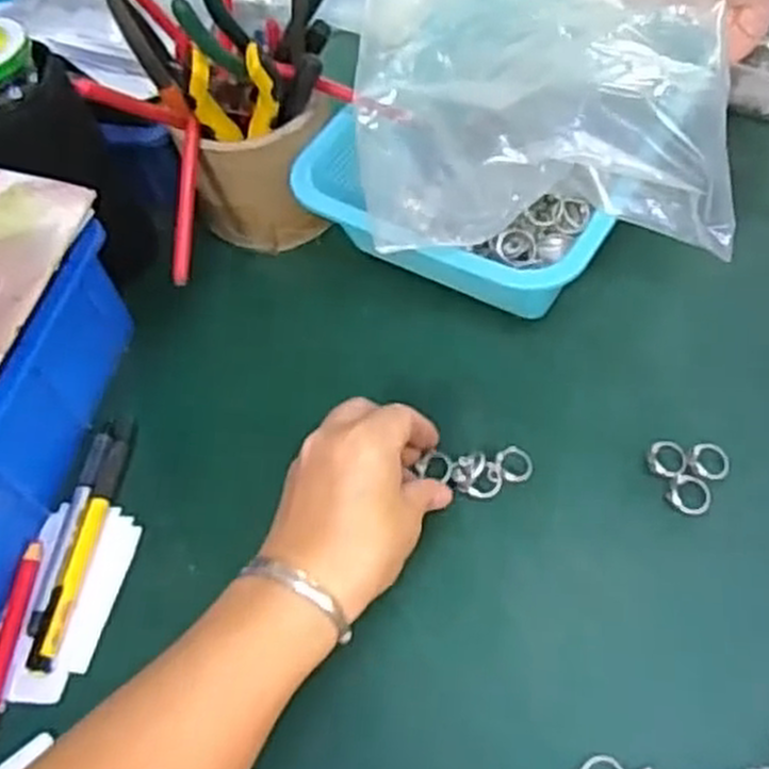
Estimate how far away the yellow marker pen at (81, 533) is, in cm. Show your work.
Edge pixels: (126, 424), (34, 671)
True span parallel to the image plane: about 13.9 cm
Apparent span = sqrt((126 - 34)^2 + (671 - 424)^2) = 264 px
Focal length: about 850 px
Distance from the camera = focal length * true span / apparent span = 850 * 13.9 / 264 = 44.8 cm
